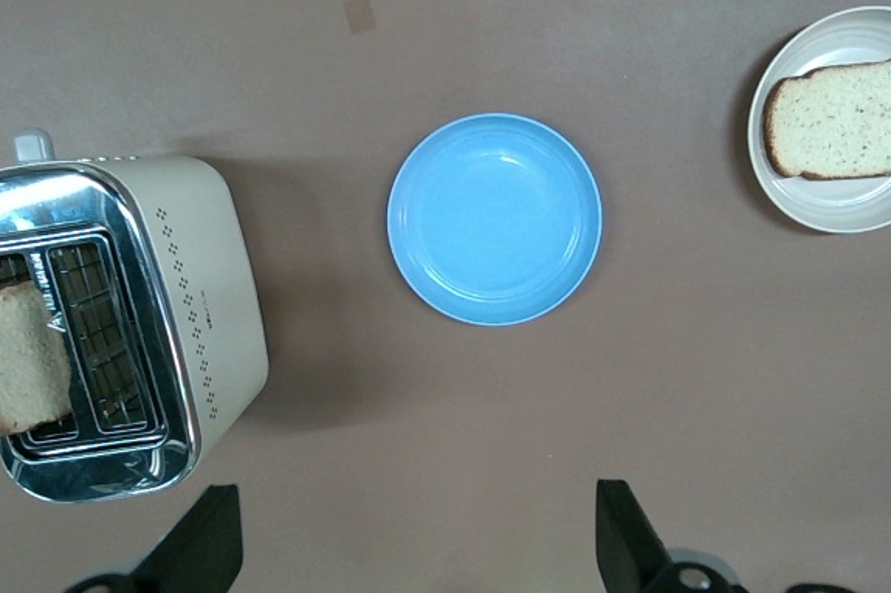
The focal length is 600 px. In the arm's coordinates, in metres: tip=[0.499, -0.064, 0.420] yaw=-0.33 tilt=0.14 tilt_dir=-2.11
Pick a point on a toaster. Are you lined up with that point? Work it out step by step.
Toaster: at (130, 245)
Where the gripper would land: (462, 234)
Offset right in the picture ≈ -0.221 m
Offset up in the picture ≈ 0.026 m
Picture right, in the arm's axes = (cos(yaw), sin(yaw)) = (cos(-0.33), sin(-0.33)) = (0.946, -0.324)
Picture up, in the arm's axes = (-sin(yaw), cos(yaw)) = (0.324, 0.946)
Move = offset right × picture right + offset up × picture up = -0.221 × (0.946, -0.324) + 0.026 × (0.324, 0.946) = (-0.201, 0.096) m
New position = tip + move = (0.499, -0.064) + (-0.201, 0.096) = (0.298, 0.032) m
Length of the move = √((-0.201)² + 0.096²) = 0.223 m
Lined up (within 0.02 m)? 0.223 ≥ 0.02, so no
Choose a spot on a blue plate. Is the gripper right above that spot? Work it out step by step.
Blue plate: at (495, 220)
Where the gripper would land: (462, 234)
Offset right in the picture ≈ 0.032 m
Offset up in the picture ≈ 0.013 m
Picture right, in the arm's axes = (cos(yaw), sin(yaw)) = (cos(-0.33), sin(-0.33)) = (0.946, -0.324)
Picture up, in the arm's axes = (-sin(yaw), cos(yaw)) = (0.324, 0.946)
Move = offset right × picture right + offset up × picture up = 0.032 × (0.946, -0.324) + 0.013 × (0.324, 0.946) = (0.034, 0.002) m
New position = tip + move = (0.499, -0.064) + (0.034, 0.002) = (0.533, -0.062) m
Length of the move = √(0.034² + 0.002²) = 0.034 m
Lined up (within 0.02 m)? 0.034 ≥ 0.02, so no
